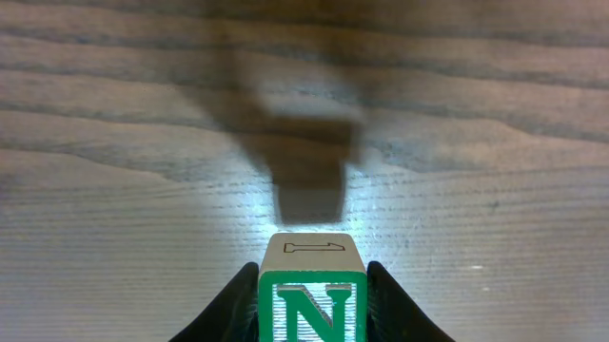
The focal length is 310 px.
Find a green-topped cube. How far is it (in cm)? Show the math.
Position in the image: (314, 280)
Opposite edges: (259, 287), (366, 287)
Size in the image = 366 − 259 = 107 px
Actual size ≈ 2.8 cm
Depth = focal length × actual size / size in the image = 310 × 2.8 / 107 = 8.1 cm
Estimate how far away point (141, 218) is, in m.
0.124
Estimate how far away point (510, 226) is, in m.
0.128
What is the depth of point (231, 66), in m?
0.095
